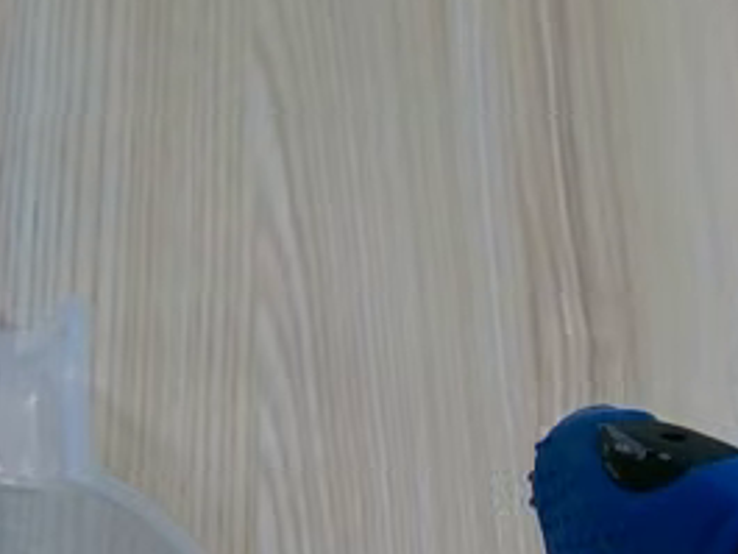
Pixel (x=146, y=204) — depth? Pixel (x=146, y=204) appears at a camera distance of 0.312 m.
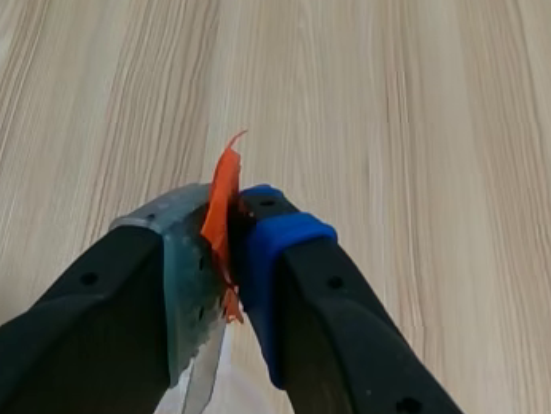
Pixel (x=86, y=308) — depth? Pixel (x=86, y=308) appears at a camera distance of 0.083 m.
